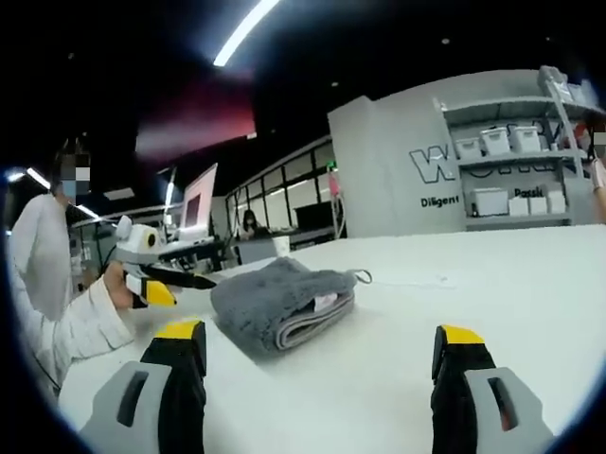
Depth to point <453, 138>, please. The camera is 180.2 centimeters from point <453, 138>.
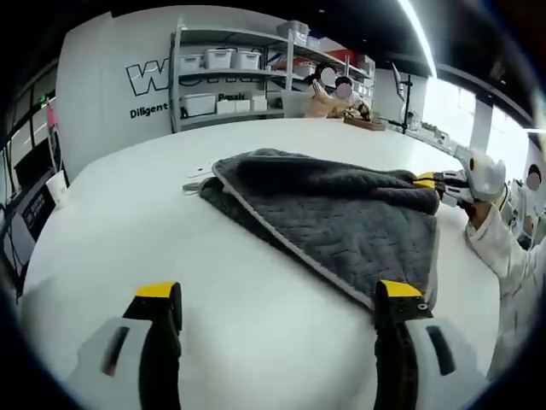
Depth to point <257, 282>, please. The camera is 14.9 centimeters from point <257, 282>.
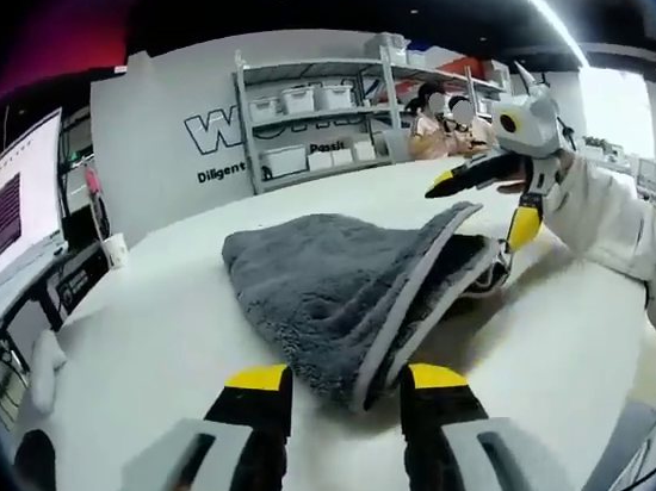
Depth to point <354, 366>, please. The camera is 11.5 centimeters from point <354, 366>.
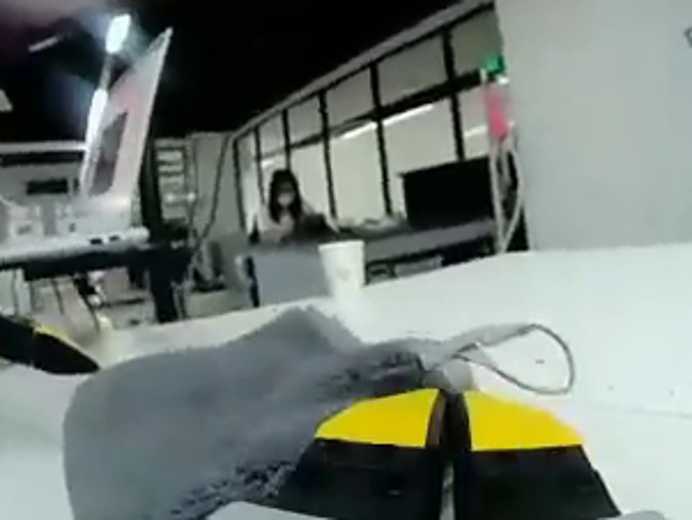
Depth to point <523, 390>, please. The camera is 30.1 centimeters from point <523, 390>.
